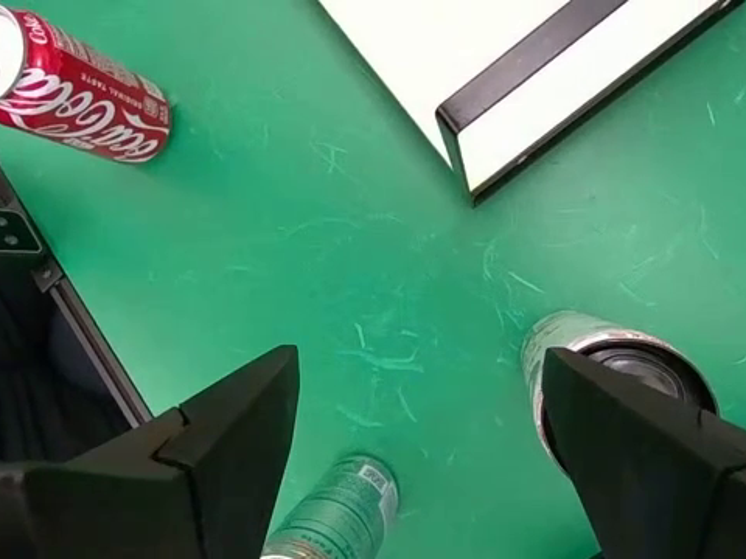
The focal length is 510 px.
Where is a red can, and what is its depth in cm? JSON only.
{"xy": [48, 87], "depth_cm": 27.8}
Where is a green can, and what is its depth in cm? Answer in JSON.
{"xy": [334, 527], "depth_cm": 25.4}
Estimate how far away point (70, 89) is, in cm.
28.9
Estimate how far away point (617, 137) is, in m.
0.315
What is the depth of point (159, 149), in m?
0.380
